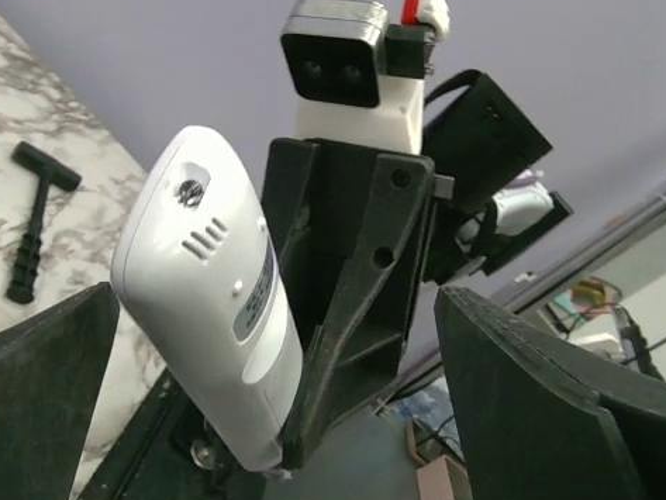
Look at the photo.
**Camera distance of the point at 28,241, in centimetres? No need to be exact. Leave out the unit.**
49

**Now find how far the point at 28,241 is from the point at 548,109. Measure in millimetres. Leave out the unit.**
634

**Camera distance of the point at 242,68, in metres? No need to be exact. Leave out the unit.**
0.75

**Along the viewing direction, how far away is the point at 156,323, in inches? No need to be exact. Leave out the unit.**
5

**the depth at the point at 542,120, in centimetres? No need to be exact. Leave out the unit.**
73

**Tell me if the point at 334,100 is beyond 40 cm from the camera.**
No.

